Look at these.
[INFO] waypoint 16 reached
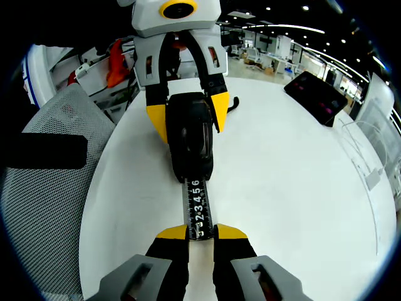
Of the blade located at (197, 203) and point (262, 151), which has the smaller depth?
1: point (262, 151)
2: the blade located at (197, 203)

2

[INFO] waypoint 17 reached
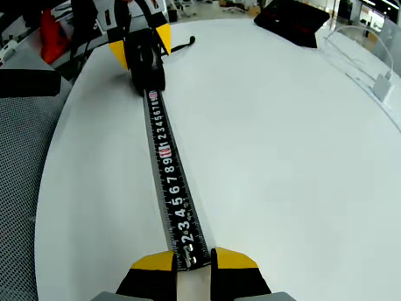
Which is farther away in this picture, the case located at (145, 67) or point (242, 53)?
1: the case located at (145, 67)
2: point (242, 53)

2

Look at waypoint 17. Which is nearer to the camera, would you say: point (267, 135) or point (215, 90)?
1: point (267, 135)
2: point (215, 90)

1

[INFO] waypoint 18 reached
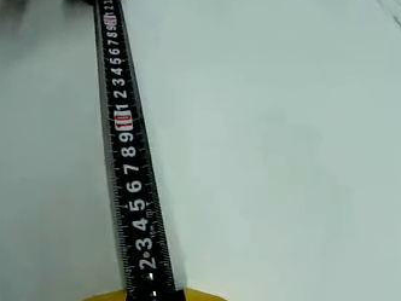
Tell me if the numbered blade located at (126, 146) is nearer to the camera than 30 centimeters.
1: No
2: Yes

2

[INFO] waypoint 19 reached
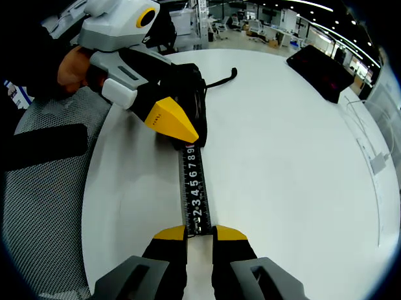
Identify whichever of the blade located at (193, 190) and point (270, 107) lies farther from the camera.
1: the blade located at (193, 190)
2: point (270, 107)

2

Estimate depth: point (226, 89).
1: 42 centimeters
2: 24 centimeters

2

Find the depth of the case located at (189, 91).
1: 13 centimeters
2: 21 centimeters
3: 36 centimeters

1

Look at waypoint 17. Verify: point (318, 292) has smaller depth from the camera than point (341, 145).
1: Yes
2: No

1

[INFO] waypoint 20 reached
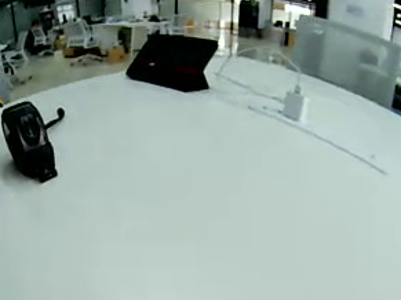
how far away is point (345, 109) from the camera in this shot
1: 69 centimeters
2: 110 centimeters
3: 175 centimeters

1

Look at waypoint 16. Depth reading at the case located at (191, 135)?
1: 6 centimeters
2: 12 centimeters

2

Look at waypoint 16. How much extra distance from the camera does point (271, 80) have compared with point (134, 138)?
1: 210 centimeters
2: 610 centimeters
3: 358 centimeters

1

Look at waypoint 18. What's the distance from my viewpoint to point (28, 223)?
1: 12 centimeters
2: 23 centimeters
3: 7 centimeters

1

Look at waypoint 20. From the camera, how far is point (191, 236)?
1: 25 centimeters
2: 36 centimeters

1

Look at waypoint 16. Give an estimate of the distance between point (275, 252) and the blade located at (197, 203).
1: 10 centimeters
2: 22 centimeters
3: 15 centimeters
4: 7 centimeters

1

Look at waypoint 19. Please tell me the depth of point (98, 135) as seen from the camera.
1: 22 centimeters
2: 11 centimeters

1

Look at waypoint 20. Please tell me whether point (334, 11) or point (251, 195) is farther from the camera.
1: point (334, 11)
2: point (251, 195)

1

